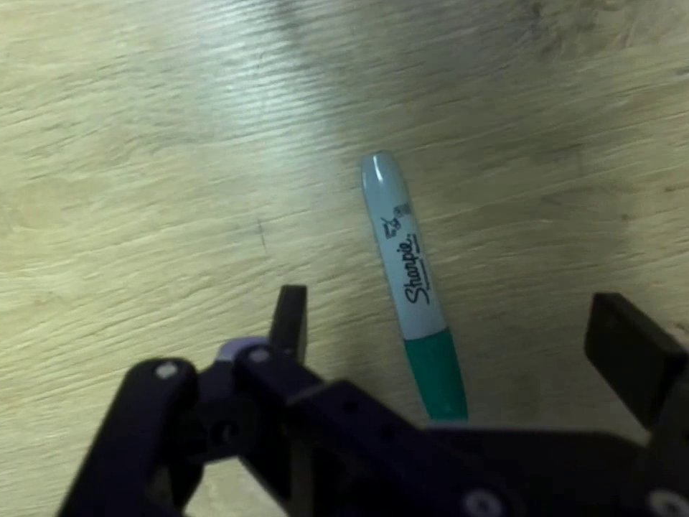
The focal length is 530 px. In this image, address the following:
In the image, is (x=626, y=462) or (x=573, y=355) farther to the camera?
(x=573, y=355)

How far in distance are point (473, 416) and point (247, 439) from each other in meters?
0.175

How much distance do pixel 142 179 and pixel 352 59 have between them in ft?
0.379

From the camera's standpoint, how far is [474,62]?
24.6 centimetres

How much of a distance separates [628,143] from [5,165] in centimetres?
29.8

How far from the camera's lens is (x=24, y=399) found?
0.879ft

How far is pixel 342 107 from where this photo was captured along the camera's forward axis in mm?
249

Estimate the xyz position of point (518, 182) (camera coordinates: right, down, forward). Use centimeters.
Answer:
(8.2, -3.6, 25.1)

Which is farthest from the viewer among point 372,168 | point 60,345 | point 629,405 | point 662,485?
point 60,345

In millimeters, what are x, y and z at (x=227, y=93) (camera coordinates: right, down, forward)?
(-56, -78, 249)

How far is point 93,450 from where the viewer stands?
86 millimetres

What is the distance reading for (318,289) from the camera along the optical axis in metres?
0.259

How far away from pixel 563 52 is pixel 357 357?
0.569ft

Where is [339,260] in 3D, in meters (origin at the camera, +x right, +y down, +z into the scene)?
(-0.002, 0.001, 0.257)

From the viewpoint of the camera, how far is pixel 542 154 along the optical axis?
0.250 meters

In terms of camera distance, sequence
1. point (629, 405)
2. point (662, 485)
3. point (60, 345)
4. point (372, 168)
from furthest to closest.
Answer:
point (60, 345)
point (372, 168)
point (629, 405)
point (662, 485)

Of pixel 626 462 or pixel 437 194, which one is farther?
pixel 437 194

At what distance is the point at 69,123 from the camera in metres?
0.252

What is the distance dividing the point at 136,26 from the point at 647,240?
0.262 meters

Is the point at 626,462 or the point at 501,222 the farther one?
the point at 501,222

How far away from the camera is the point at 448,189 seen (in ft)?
0.828

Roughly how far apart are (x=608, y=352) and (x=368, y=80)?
161mm

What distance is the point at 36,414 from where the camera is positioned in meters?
0.269
